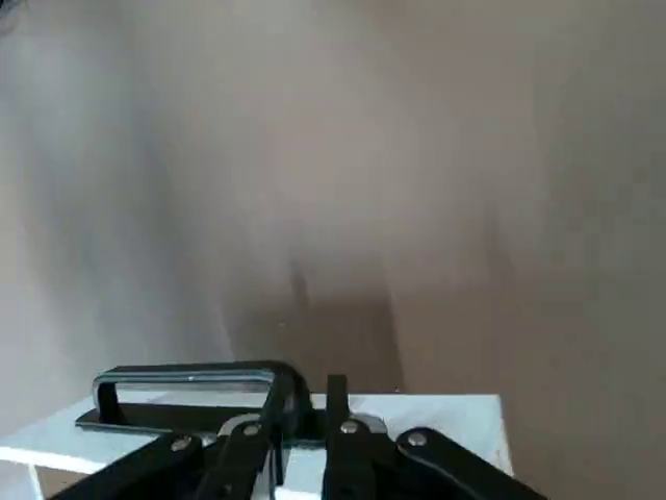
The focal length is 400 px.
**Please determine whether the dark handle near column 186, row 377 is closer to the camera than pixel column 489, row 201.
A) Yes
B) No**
A

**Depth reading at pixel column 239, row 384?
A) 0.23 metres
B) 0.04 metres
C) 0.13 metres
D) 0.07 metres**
A

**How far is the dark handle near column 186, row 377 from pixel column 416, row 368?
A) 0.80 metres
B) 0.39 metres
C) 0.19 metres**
C

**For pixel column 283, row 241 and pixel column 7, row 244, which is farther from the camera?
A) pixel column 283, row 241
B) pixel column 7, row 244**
B

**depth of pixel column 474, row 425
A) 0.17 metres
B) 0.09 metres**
A

